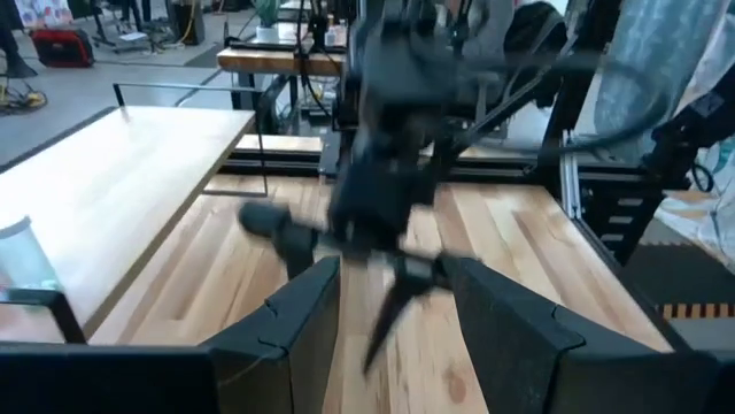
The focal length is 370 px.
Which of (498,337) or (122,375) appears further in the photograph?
(498,337)

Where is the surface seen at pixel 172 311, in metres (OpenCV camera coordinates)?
(-0.223, 0.115, 0.418)

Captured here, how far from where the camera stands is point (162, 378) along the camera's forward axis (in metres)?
0.03

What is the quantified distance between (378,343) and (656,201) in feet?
2.35

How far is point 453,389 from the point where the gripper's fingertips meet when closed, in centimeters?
29.6

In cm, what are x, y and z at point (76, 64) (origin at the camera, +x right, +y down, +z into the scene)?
(-305.4, -150.3, 382.5)

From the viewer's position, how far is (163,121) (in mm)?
502

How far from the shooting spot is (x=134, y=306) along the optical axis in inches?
16.52

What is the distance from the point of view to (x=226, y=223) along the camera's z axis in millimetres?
560

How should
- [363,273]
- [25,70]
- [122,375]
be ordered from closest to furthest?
[122,375] → [363,273] → [25,70]

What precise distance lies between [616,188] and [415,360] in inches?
22.03

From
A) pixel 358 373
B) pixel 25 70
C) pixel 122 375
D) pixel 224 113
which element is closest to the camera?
pixel 122 375

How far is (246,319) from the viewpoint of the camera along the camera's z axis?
0.220ft

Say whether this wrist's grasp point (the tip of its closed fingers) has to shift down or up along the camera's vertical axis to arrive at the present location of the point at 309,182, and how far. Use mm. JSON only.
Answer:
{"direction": "up", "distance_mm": 68}

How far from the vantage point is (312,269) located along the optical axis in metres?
0.10

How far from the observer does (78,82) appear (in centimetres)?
350.0

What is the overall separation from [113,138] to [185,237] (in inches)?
6.21

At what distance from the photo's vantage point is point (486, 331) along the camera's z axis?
84mm

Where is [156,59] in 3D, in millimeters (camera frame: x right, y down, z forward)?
(-2331, -1643, 4028)

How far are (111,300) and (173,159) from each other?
20.5cm

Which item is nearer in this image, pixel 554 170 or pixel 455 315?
pixel 455 315

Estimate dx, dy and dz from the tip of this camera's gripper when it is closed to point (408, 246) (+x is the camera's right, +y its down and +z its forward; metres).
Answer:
(0.045, 0.034, 0.426)

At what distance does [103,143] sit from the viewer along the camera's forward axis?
1.434 ft

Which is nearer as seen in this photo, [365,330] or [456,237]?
[365,330]

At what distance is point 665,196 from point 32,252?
91.8 cm

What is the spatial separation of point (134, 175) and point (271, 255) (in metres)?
0.19

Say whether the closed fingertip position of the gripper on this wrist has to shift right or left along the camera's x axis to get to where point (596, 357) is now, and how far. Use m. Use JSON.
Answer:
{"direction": "right", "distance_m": 0.023}
